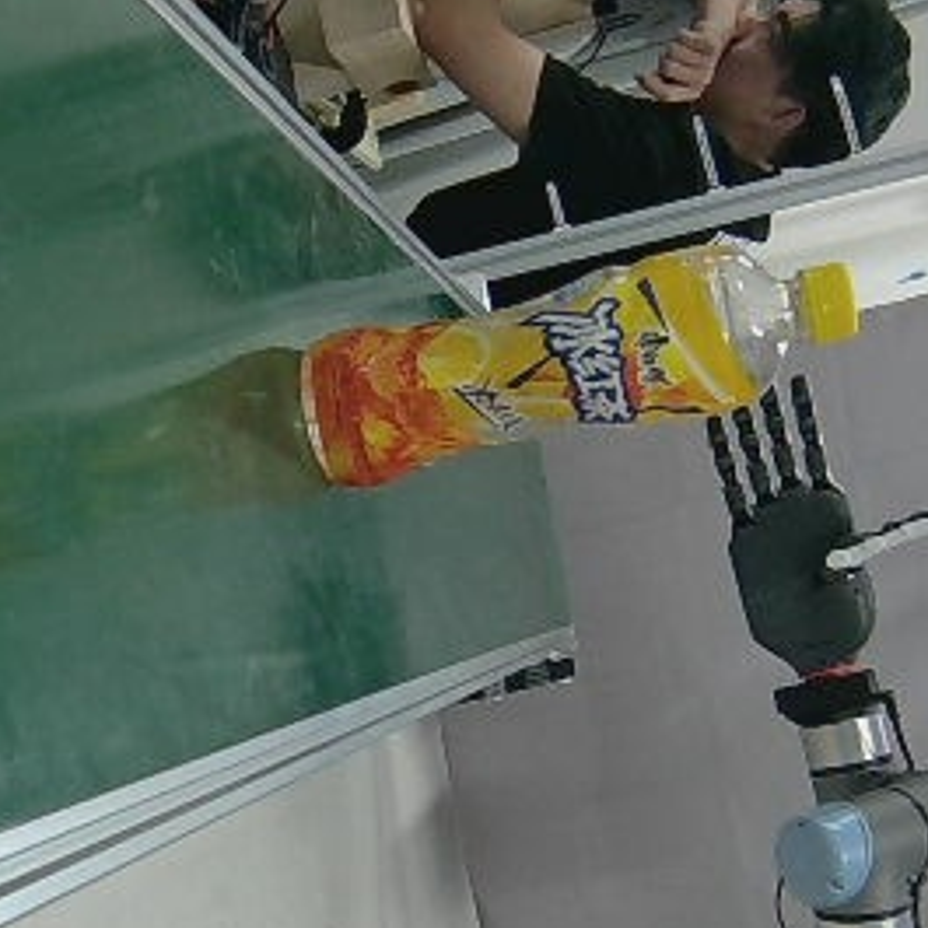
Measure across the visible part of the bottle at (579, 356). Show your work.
True size ≈ 5.5 cm
Edge pixels: (564, 289), (594, 423)
Apparent size = √((594 - 564)² + (423 - 289)²) = 137 px
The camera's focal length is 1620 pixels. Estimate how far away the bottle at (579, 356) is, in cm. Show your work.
Depth = focal length · true size / apparent size = 1620 · 5.5 / 137 = 65.0 cm
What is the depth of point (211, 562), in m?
0.485
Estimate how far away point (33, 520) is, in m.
0.361
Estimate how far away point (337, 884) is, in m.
1.278
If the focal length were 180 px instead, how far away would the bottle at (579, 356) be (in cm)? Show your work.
Depth = focal length · true size / apparent size = 180 · 5.5 / 137 = 7.2 cm
